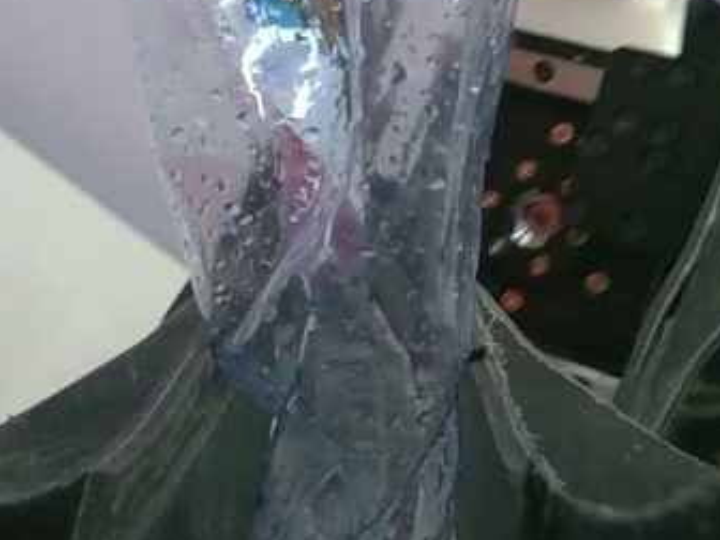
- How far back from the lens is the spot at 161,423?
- Roughly 8.7 centimetres from the viewpoint.
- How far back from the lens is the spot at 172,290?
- Its depth is about 73.3 centimetres.
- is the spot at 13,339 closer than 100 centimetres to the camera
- Yep
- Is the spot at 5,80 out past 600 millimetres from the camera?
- Yep
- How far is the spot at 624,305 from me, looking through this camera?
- Close to 24.6 centimetres.
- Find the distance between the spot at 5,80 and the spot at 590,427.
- Roughly 79.3 centimetres in a straight line.
